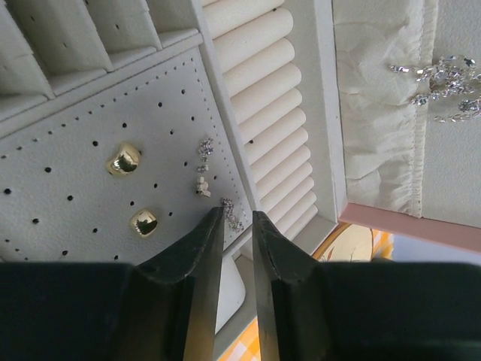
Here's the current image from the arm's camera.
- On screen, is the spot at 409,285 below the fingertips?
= yes
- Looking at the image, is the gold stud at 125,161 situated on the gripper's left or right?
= left
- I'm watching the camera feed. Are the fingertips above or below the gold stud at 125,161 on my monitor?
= below
